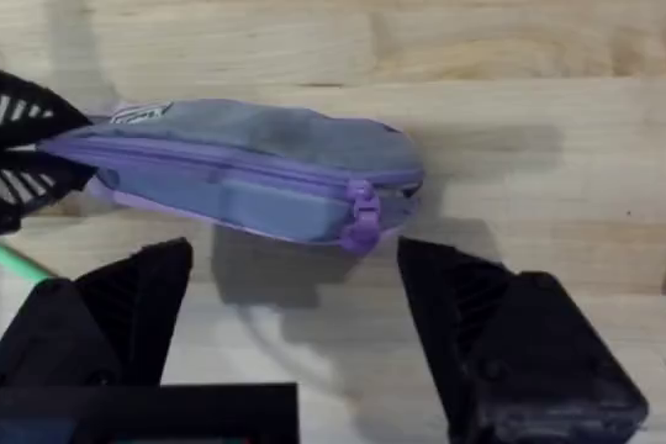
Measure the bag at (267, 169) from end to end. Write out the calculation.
Real size ≈ 18.3 cm
Edges: (62, 134), (413, 195)
Apparent size = √((413 − 62)² + (195 − 134)²) = 356 px
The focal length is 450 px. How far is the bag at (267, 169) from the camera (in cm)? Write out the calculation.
Depth = focal length × real size ÷ apparent size = 450 × 18.3 ÷ 356 = 23.1 cm
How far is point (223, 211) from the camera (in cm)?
23.0
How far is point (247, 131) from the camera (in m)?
0.23
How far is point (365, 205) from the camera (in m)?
0.20
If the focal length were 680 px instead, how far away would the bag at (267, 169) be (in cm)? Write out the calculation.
Depth = focal length × real size ÷ apparent size = 680 × 18.3 ÷ 356 = 35.0 cm
